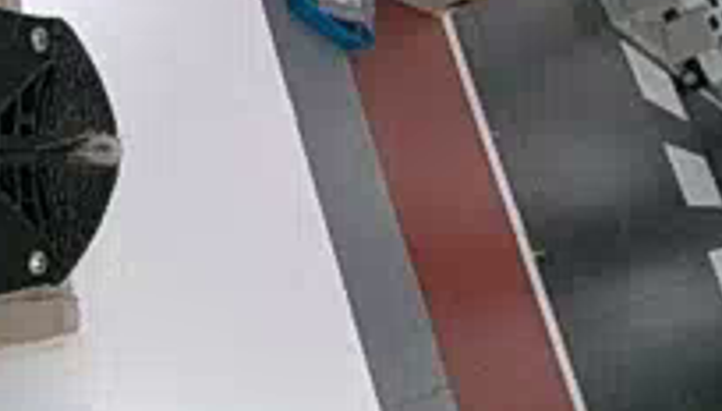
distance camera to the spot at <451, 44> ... 3.09 m
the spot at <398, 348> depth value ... 2.01 m
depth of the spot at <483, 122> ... 3.09 m
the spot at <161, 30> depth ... 0.41 m
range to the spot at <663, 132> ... 6.27 m
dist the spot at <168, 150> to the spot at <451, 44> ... 2.81 m
